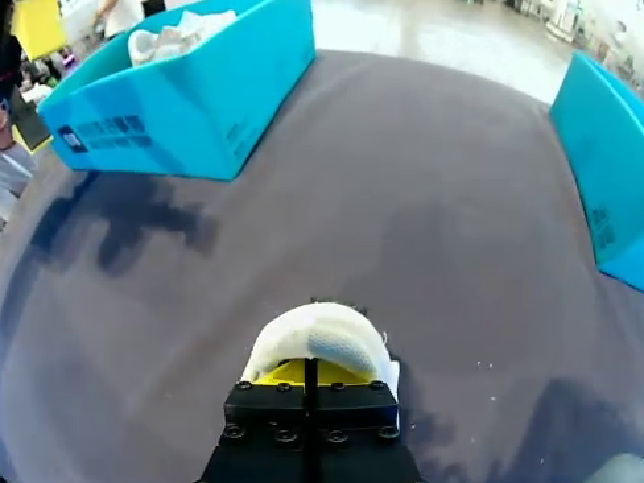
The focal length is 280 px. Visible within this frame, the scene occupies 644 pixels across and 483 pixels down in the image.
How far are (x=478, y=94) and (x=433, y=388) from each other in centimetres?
39.6

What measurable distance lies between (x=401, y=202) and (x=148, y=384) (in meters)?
0.267

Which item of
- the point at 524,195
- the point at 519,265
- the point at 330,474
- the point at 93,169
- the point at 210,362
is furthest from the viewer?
the point at 93,169

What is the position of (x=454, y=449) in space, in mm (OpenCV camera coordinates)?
(96, 146, 139)

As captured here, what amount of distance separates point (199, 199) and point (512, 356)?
0.313 meters

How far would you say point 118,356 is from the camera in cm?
18.2

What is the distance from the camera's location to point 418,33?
18.12 inches

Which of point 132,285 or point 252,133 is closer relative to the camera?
point 132,285

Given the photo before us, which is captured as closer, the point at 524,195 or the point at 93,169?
the point at 524,195

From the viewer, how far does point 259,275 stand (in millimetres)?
213

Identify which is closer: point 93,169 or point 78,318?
point 78,318

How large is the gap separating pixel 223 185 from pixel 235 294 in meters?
0.116

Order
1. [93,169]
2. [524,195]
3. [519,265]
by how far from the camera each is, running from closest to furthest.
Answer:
[519,265] < [524,195] < [93,169]

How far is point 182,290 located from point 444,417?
0.744ft

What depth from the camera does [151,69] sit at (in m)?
0.149

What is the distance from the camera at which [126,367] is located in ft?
0.583

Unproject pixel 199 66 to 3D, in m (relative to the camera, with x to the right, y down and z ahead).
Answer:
(-0.087, -0.128, 0.159)

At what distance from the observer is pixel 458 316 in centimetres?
18.7

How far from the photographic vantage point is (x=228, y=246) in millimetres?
228

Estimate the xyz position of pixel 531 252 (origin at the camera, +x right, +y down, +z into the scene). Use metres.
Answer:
(0.196, 0.008, 0.206)

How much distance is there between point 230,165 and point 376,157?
14.2cm

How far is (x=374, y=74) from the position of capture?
34.9 centimetres

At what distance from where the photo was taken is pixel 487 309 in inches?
7.37
